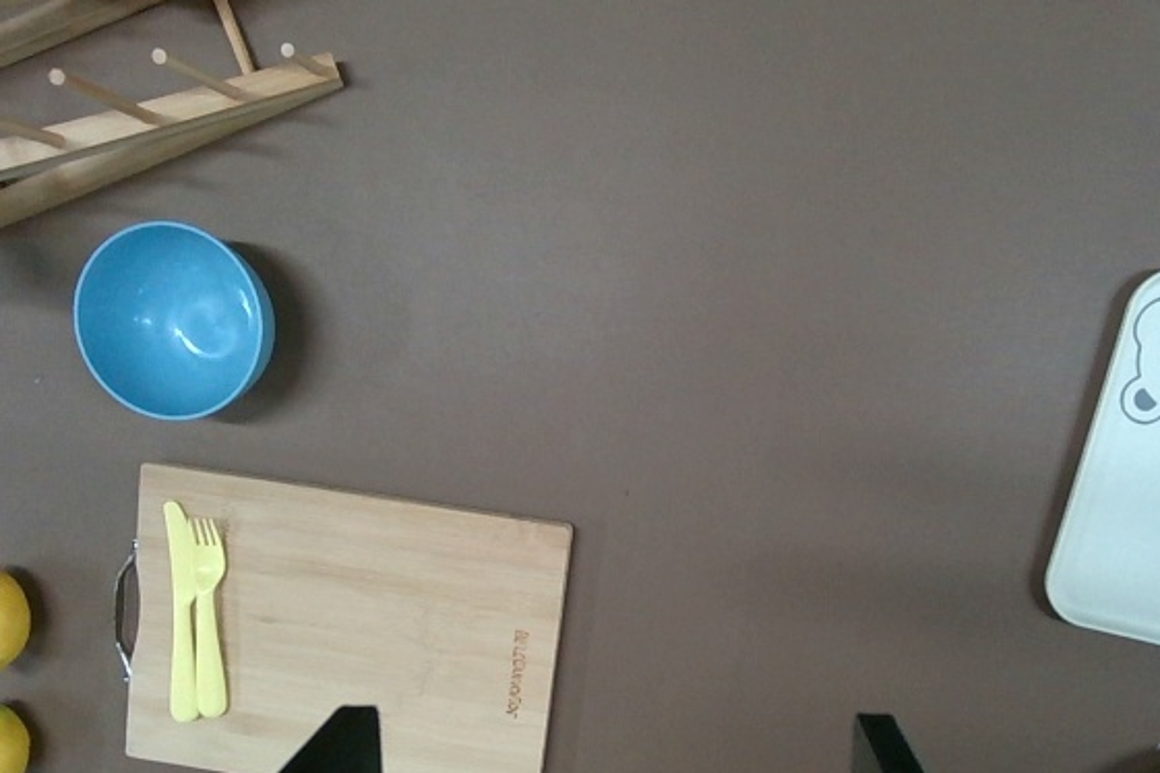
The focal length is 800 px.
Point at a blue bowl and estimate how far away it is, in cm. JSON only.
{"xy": [172, 311], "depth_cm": 58.0}
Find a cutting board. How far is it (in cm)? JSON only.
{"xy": [410, 610], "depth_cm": 60.5}
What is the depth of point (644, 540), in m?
0.61
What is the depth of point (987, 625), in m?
0.60
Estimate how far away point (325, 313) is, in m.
0.59
